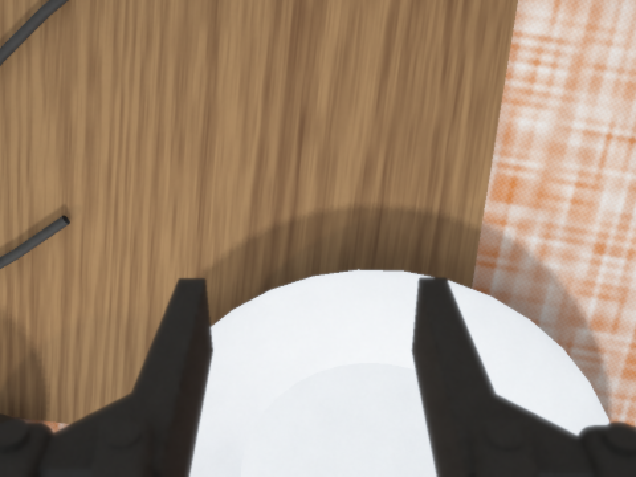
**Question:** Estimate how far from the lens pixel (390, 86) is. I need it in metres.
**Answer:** 0.237 m from the camera.

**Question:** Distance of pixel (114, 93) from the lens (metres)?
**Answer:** About 0.241 m.

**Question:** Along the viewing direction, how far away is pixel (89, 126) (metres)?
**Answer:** Roughly 0.243 m from the viewpoint.

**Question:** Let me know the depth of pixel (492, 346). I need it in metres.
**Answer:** 0.241 m, roughly.

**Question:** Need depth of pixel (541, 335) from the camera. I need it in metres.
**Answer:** Depth: 0.236 m.

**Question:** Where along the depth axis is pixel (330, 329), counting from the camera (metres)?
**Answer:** 0.244 m or so.

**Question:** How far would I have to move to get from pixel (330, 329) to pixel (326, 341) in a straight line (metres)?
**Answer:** Around 0.006 m, point to point.

